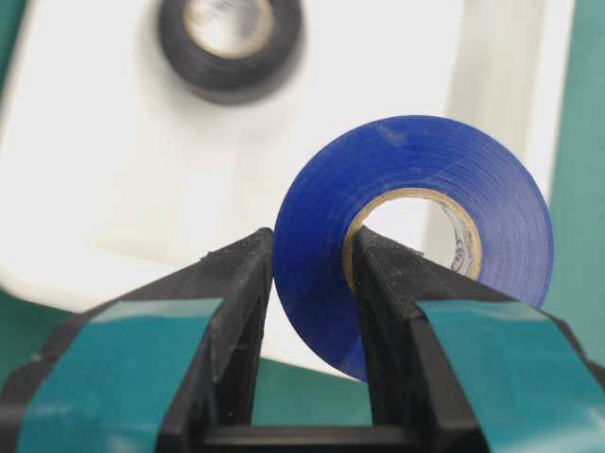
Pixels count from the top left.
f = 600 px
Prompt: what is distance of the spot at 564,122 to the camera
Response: 276 millimetres

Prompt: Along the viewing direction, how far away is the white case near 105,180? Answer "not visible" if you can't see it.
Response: 285 millimetres

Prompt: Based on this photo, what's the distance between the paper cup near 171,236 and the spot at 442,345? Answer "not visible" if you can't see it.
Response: not visible

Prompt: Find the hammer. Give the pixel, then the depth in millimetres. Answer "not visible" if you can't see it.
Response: not visible

